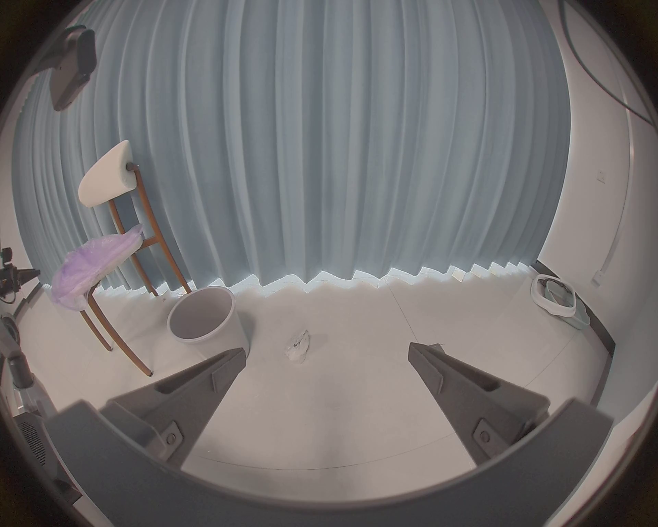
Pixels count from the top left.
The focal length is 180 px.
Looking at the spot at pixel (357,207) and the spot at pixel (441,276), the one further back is the spot at pixel (441,276).
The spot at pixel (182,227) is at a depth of 0.66m.
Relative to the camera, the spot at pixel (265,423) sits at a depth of 0.39m.
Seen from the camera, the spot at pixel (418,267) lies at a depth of 0.87m.
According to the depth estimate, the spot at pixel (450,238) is 0.79m from the camera.
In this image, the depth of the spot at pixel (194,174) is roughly 0.52m.
